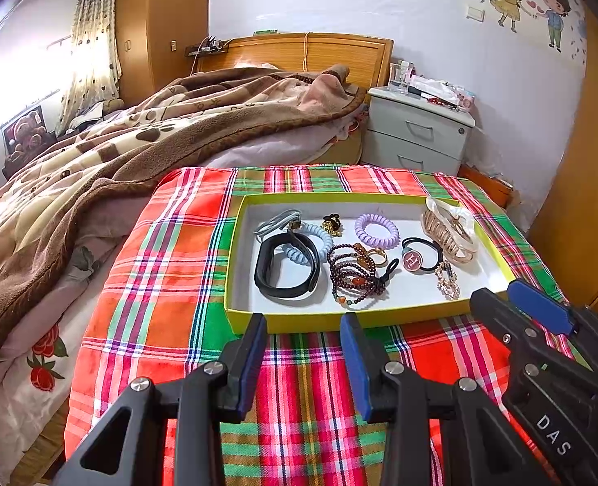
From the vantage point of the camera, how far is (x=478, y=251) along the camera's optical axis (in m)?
0.247

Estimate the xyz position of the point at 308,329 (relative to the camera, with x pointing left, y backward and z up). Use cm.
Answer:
(-0.7, -17.9, -6.4)

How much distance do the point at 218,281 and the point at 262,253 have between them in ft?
0.161

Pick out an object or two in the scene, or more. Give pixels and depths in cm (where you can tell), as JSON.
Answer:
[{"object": "beaded bracelet", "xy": [352, 278]}, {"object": "pale blue coil tie", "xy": [325, 241]}, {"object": "plaid cloth", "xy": [163, 280], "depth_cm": 21.4}, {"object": "black band", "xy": [285, 268]}, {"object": "yellow-rimmed tray", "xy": [306, 325], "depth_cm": 17.4}, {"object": "gold ring", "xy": [374, 255]}]

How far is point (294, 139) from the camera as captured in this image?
0.603 meters

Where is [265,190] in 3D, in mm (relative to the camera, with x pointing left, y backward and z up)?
(45, -329, 70)

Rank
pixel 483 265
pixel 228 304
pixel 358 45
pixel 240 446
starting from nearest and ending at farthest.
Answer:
pixel 240 446, pixel 228 304, pixel 483 265, pixel 358 45

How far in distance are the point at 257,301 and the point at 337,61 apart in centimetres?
134.1

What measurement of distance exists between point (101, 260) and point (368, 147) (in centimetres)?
92.9

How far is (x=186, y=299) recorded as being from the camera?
20.1 centimetres

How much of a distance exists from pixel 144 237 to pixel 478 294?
0.315 m

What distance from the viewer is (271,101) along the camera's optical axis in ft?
2.915

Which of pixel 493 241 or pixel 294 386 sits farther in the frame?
pixel 493 241

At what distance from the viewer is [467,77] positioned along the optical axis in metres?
0.833

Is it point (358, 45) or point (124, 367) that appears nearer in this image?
point (124, 367)

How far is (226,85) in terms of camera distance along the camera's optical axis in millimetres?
1068

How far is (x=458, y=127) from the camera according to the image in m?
0.676

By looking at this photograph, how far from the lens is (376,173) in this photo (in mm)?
371
